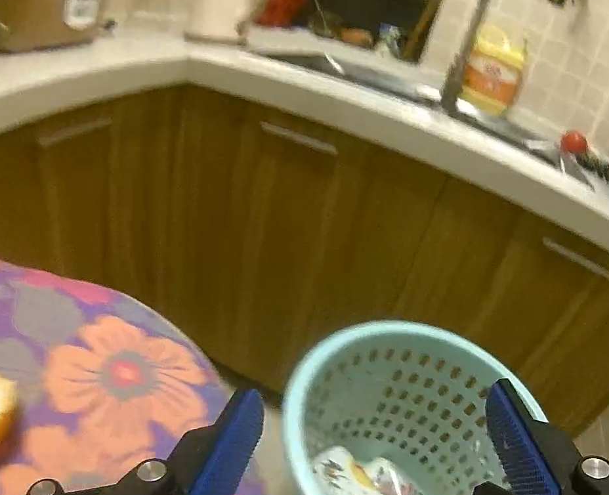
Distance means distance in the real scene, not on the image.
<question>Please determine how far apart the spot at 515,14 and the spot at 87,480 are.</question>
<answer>48.8 in</answer>
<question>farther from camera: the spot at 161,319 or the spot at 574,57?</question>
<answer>The spot at 574,57</answer>
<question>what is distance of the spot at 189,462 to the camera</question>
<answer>3.1 in</answer>
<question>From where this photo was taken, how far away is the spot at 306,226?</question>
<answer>29.2 in</answer>
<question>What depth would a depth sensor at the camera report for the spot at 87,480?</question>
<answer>6.9 in</answer>
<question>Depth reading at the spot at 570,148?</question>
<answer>33.7 in</answer>
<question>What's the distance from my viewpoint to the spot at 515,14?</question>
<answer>34.1 in</answer>
